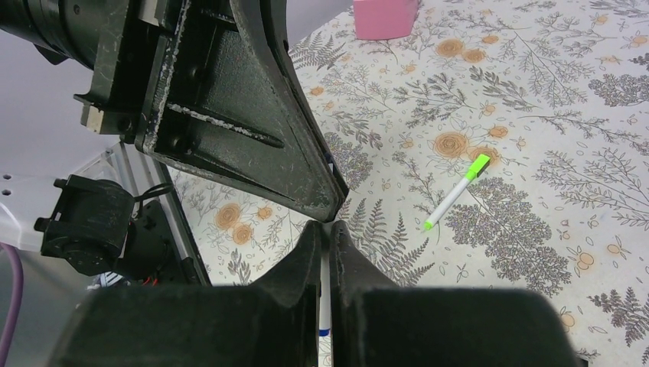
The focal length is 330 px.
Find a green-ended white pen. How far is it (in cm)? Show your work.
Position in the image: (481, 164)
Opposite edges: (425, 230), (487, 156)
Size in pixels = √((487 − 425)² + (230 − 156)²) = 97 px
Actual size ≈ 10.8 cm
Distance from the camera = focal length × actual size / size in pixels = 330 × 10.8 / 97 = 36.7 cm
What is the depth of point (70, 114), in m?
0.558
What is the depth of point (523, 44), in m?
0.452
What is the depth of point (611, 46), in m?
0.406
